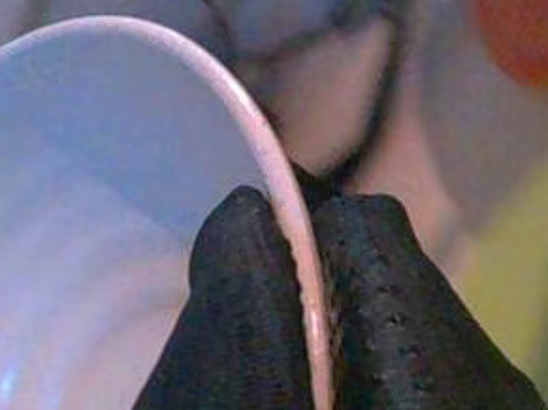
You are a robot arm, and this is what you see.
- I'm trying to tell which is farther from the camera, the point at (272, 275) or the point at (32, 226).
- The point at (32, 226)
- How far off is the point at (460, 337) from whoever took this picture?
- 6.8 centimetres
- Can you tell if the point at (174, 392) is more than 14 centimetres away from the camera? True or false?
- False
- which of the point at (454, 74) and the point at (74, 187) does the camera see from farther away
- The point at (454, 74)
- Camera distance of the point at (518, 224)?
- 27.2 centimetres
